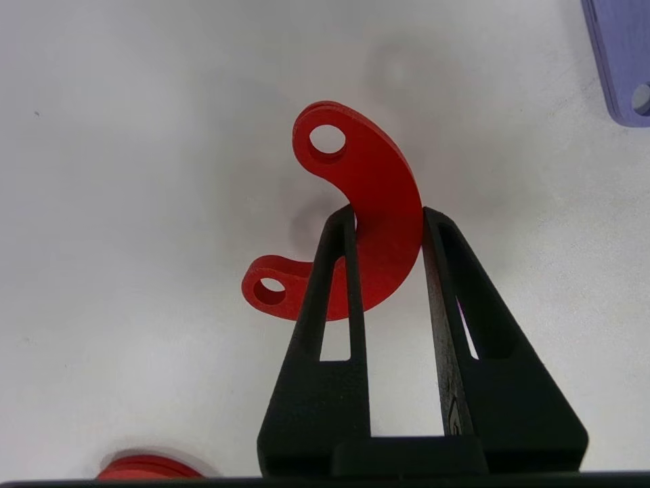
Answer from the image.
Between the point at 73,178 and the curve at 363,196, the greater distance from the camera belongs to the point at 73,178.
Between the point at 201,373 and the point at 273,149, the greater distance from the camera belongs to the point at 201,373.
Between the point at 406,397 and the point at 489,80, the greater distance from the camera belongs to the point at 406,397.
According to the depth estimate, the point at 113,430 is 19.2 centimeters from the camera.
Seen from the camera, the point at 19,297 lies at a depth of 18.0 centimeters.
